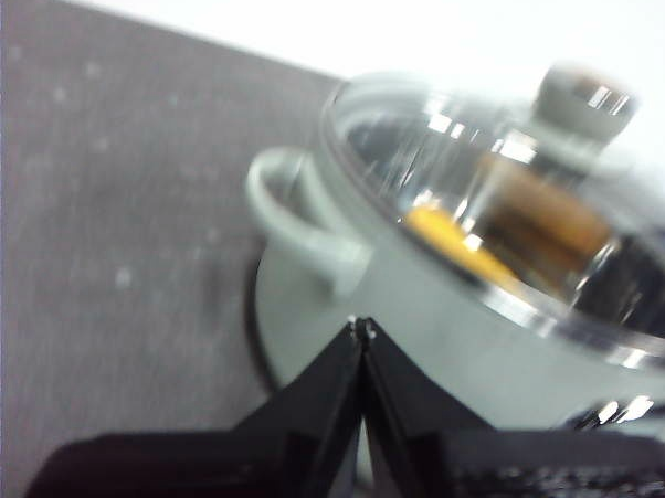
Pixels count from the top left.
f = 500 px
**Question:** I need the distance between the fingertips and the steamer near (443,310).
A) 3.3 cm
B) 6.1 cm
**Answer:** B)

